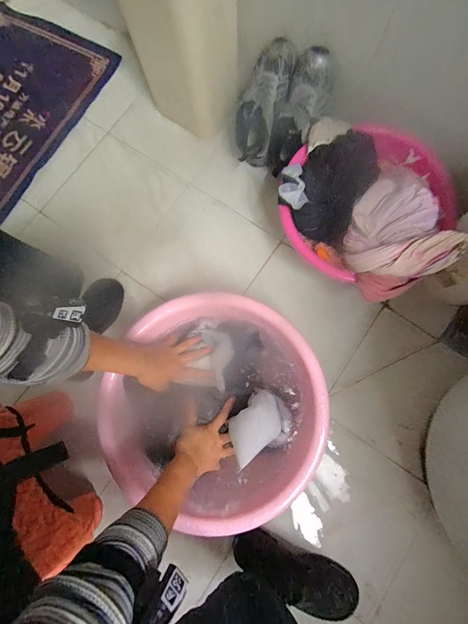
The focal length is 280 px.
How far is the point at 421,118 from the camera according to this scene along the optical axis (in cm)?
60.3

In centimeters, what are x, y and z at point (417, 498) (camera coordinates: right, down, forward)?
(39.8, 40.5, 60.6)

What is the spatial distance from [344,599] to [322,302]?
607 mm

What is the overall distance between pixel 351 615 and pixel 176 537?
376 millimetres

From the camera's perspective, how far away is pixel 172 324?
593 millimetres

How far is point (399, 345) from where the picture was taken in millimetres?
669

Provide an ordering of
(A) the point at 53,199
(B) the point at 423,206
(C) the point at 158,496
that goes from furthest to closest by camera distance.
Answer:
(A) the point at 53,199, (B) the point at 423,206, (C) the point at 158,496

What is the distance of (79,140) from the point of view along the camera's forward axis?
0.819 meters

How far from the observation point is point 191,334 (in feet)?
2.005

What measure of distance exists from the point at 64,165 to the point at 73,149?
0.181 ft

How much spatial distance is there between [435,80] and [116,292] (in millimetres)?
830

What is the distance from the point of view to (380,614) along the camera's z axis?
55.2 cm

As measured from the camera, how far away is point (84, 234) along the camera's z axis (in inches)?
29.83

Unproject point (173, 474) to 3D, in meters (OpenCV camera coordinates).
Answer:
(-0.094, 0.252, 0.431)

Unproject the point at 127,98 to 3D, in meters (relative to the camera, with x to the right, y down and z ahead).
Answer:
(-0.310, -0.623, 0.815)

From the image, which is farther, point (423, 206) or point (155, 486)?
point (423, 206)

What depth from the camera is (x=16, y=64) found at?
0.840 meters

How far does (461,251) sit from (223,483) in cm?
56.9

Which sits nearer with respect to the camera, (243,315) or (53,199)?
(243,315)

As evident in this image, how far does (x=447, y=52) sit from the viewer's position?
52.7 cm

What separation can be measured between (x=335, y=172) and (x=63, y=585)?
0.753 metres

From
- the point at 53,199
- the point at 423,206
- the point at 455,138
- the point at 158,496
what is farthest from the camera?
the point at 53,199

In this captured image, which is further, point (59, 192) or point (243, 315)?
point (59, 192)
